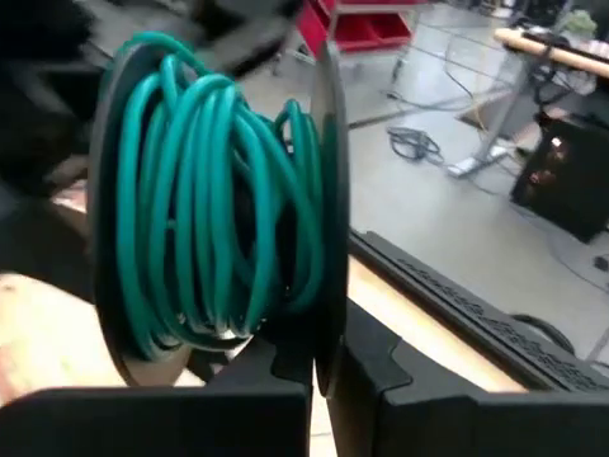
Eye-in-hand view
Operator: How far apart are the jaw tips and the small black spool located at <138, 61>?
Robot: ~74 mm
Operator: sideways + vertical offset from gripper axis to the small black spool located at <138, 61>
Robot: left: 43 mm, up: 59 mm
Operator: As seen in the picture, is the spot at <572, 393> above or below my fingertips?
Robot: below
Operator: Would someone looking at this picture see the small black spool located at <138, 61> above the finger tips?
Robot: yes
